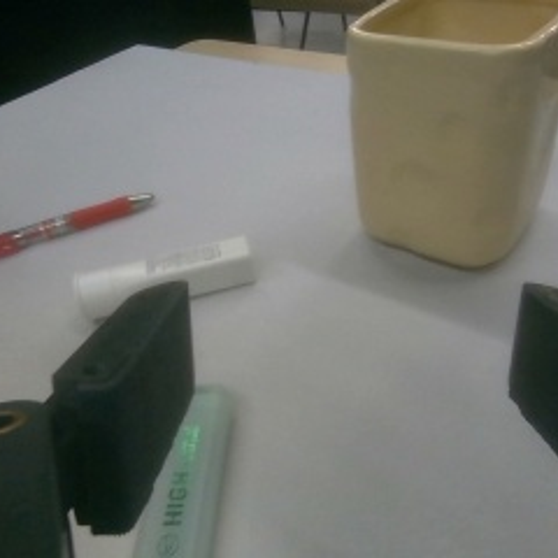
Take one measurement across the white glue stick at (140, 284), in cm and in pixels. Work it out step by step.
Real size ≈ 8.5 cm
Edges: (79, 299), (249, 258)
Apparent size = √((249 - 79)² + (299 - 258)²) = 175 px
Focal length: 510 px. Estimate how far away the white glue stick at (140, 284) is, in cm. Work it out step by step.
Distance = focal length × real size / apparent size = 510 × 8.5 / 175 = 24.8 cm
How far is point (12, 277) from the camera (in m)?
0.299
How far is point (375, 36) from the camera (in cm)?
20.5
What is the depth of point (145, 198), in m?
0.337
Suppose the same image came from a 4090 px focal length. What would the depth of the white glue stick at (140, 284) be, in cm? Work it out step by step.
Distance = focal length × real size / apparent size = 4090 × 8.5 / 175 = 198.7 cm
